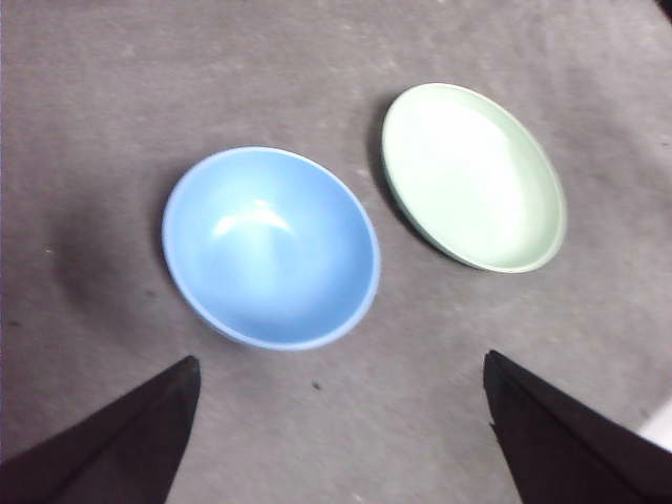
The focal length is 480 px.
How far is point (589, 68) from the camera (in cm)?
67.0
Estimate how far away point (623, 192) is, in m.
0.579
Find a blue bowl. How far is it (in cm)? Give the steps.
Position in the image: (271, 252)
Opposite edges: (164, 248), (378, 248)
Size in pixels = 378 - 164 = 214 px
Actual size ≈ 14.1 cm
Depth = focal length · actual size / size in pixels = 480 · 14.1 / 214 = 31.6 cm
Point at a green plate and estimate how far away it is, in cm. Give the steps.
Position in the image: (475, 183)
Opposite edges: (395, 102), (550, 257)
Size in pixels = √((550 - 395)² + (257 - 102)²) = 219 px
Actual size ≈ 20.3 cm
Depth = focal length · actual size / size in pixels = 480 · 20.3 / 219 = 44.5 cm
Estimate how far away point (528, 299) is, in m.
0.443
